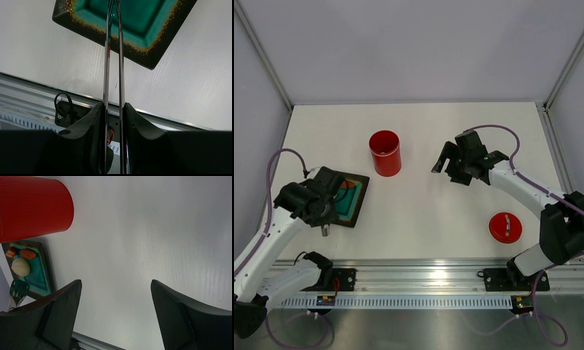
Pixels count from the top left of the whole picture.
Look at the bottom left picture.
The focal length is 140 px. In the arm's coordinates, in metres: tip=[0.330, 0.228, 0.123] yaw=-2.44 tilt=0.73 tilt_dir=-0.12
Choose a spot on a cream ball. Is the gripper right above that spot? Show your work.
Cream ball: at (20, 266)
Spot straight below the gripper: (150, 255)
Gap right in the picture ≈ -0.379 m
Gap up in the picture ≈ -0.080 m
Picture right, in the arm's axes = (cos(yaw), sin(yaw)) = (cos(-2.44), sin(-2.44)) = (-0.764, -0.645)
Picture up, in the arm's axes = (-sin(yaw), cos(yaw)) = (0.645, -0.764)
Move = gap right × picture right + gap up × picture up = -0.379 × (-0.764, -0.645) + (-0.080) × (0.645, -0.764) = (0.238, 0.306) m
Goal = tip + move = (0.330, 0.228) + (0.238, 0.306) = (0.568, 0.534) m
Distance to move = √(0.238² + 0.306²) = 0.388 m
Lined up (within 0.02 m)? 0.388 ≥ 0.02, so no
